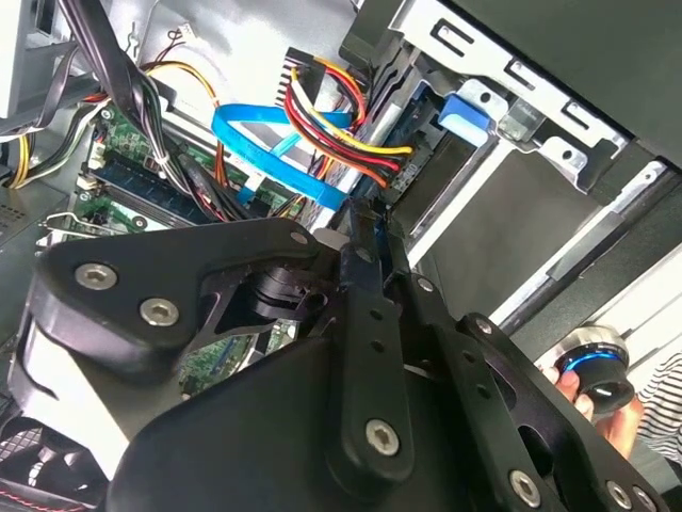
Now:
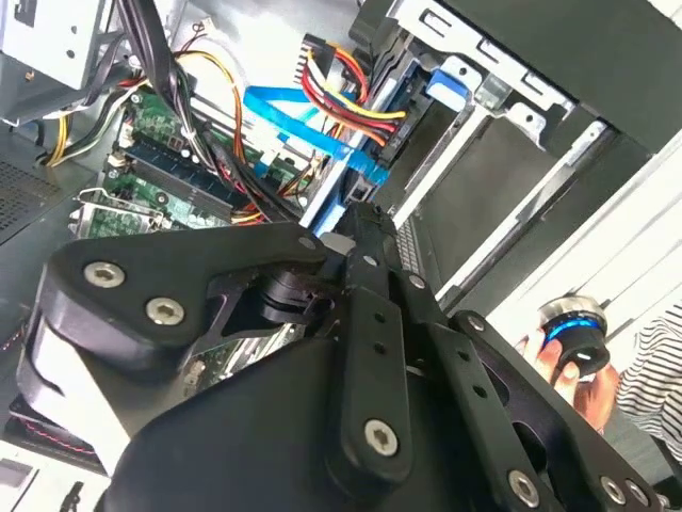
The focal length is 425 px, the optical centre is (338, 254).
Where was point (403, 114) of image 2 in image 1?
[409, 150]
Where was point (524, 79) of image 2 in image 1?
[566, 109]
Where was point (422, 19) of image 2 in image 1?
[435, 33]
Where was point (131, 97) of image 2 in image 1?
[101, 113]
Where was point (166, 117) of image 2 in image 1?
[141, 135]
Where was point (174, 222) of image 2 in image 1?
hidden
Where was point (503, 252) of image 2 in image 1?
[530, 313]
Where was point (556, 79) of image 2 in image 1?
[608, 110]
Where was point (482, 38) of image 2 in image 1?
[512, 59]
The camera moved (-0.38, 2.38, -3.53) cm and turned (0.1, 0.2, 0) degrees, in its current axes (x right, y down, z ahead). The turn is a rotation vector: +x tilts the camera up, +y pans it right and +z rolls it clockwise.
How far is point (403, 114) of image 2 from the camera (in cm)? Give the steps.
Same point in image 1: (409, 150)
Lens distortion: small
Corrected for the turn = (409, 150) rotated by (-0.1, -0.2, 0) degrees = (407, 151)
Parallax in y = 151 − 114 = 37 px
Pixels from centre = 151 − 254 = -103 px
Depth = (focal length × move down − pixels from centre × move ahead) / parallax = (425 × 2.38 − (-103) × (-3.53)) / 37 = (1011.5 − 363.59) / 37 = 647.91 / 37 = 17.5 cm
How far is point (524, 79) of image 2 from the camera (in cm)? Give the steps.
Same point in image 1: (566, 109)
Lens distortion: small
Corrected for the turn = (566, 109) rotated by (-0.1, -0.2, 0) degrees = (564, 110)
Parallax in x = 564 − 524 = 40 px
Pixels from centre = 564 − 338 = 226 px
Depth = (focal length × move right − pixels from centre × move ahead) / parallax = (425 × (-0.38) − 226 × (-3.53)) / 40 = (-161.5 − (-797.78)) / 40 = 636.28 / 40 = 15.9 cm
